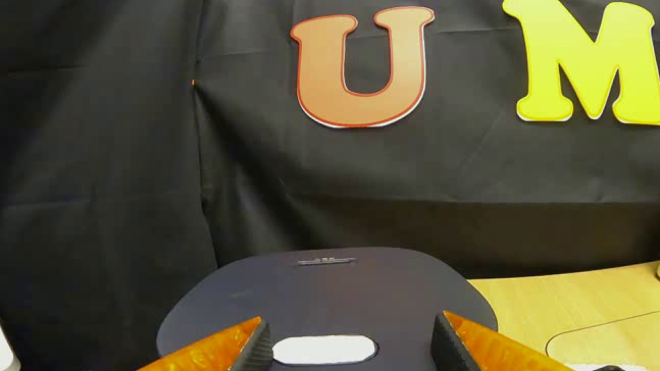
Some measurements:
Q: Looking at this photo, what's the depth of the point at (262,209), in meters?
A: 0.747 metres
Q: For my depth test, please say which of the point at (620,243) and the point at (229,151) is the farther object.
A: The point at (229,151)
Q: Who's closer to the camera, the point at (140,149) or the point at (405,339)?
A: The point at (405,339)
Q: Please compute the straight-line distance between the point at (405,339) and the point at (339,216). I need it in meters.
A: 0.511 metres
